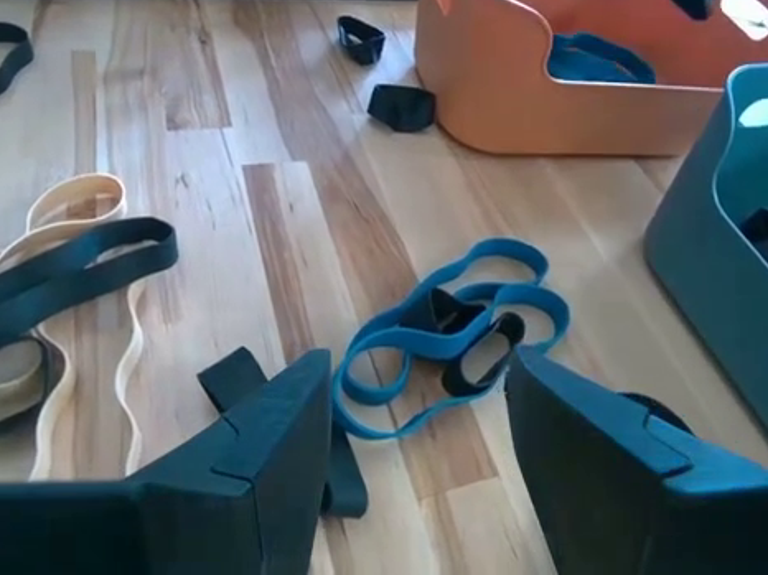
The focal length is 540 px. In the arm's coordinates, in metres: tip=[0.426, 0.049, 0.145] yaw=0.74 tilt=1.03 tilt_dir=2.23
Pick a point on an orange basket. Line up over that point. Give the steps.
Orange basket: at (515, 112)
Spot straight below the gripper: (348, 541)
Gap right in the image ≈ 0.098 m
Gap up in the image ≈ 0.260 m
Image right, in the arm's axes = (cos(yaw), sin(yaw)) = (cos(0.74), sin(0.74)) = (0.738, 0.674)
Image up, in the arm's axes = (-sin(yaw), cos(yaw)) = (-0.674, 0.738)
Move = gap right * image right + gap up * image up = 0.098 * (0.738, 0.674) + 0.260 * (-0.674, 0.738) = (-0.103, 0.258) m
Target = tip + move = (0.426, 0.049) + (-0.103, 0.258) = (0.323, 0.307) m
Distance to move = sqrt((-0.103)^2 + 0.258^2) = 0.278 m
Lined up already (within 0.02 m)? 0.278 >= 0.02, so no
